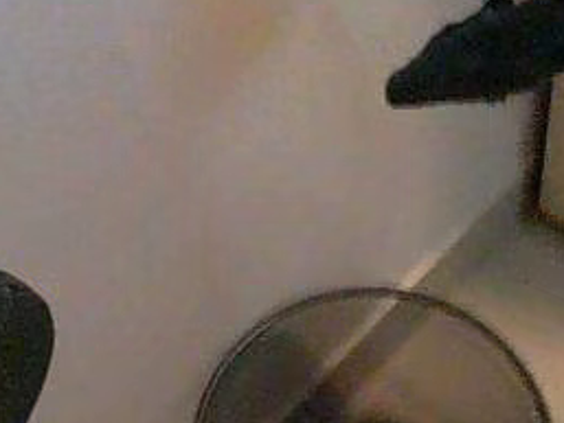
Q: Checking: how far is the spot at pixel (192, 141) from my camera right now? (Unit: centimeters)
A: 52.1 centimeters.
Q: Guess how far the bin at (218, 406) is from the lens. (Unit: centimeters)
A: 71.9 centimeters.
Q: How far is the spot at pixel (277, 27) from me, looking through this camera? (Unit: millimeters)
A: 523 millimeters.
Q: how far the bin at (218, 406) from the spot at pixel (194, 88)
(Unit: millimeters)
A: 316 millimeters.
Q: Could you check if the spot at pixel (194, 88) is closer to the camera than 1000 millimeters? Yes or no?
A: Yes.
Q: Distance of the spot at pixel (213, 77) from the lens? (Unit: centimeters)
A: 50.5 centimeters.
